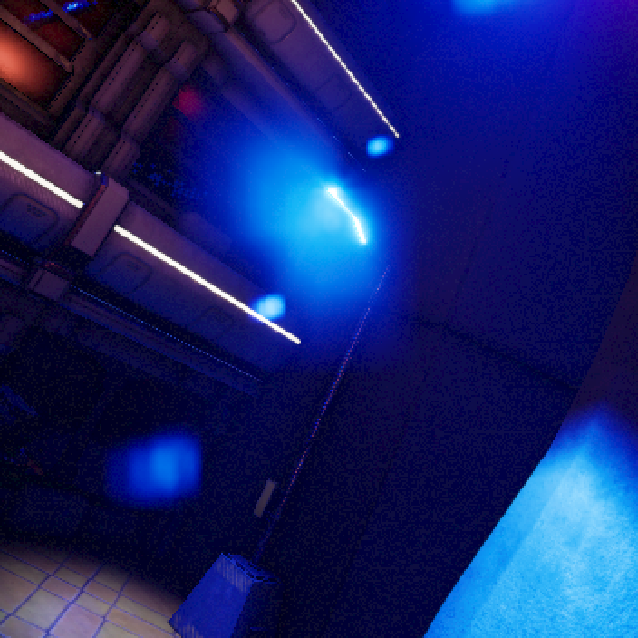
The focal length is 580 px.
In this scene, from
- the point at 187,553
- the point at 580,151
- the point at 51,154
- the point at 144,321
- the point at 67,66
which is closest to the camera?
the point at 51,154

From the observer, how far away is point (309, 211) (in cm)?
1172

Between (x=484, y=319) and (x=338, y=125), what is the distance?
4585 millimetres

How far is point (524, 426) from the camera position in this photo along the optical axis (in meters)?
9.30

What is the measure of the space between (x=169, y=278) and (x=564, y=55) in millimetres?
8287

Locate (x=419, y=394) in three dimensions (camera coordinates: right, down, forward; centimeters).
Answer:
(157, 108, 929)

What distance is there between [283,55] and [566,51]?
544 centimetres

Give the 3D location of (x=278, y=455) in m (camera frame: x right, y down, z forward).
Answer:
(-0.67, 2.19, 10.37)

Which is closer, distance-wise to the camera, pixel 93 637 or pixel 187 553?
pixel 93 637

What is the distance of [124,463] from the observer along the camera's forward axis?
34.4 feet

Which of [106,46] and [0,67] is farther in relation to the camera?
[106,46]

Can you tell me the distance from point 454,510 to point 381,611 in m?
1.68

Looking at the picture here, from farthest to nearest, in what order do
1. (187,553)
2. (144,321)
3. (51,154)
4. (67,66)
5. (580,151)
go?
(187,553) → (580,151) → (144,321) → (67,66) → (51,154)

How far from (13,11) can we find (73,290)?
150 inches

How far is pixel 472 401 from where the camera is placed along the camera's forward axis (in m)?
9.32

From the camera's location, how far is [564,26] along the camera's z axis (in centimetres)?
1030

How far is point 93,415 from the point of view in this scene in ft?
31.9

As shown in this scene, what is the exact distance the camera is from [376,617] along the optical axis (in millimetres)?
8888

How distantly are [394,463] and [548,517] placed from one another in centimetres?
478

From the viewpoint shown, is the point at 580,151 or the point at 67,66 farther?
the point at 580,151

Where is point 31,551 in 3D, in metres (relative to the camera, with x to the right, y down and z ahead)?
(-3.87, 3.03, 8.63)

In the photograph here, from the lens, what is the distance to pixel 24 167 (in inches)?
267

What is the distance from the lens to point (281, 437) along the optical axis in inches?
412
